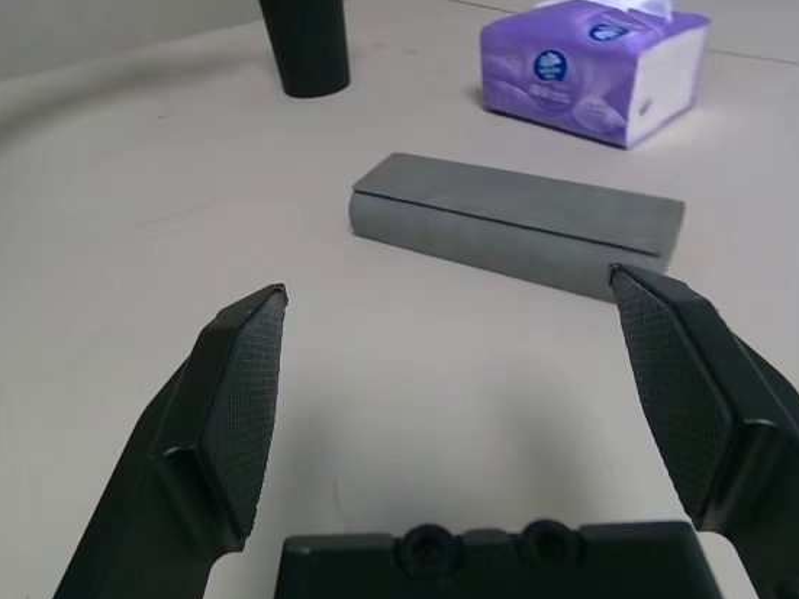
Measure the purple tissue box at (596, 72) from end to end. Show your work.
Physical span: about 14.7 cm
Endpoints: (481, 59), (696, 85)
Span in pixels = sqrt((696 - 481)^2 + (85 - 59)^2) = 217 px
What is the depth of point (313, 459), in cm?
19.1
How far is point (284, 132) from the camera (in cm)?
43.4
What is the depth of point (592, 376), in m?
0.206
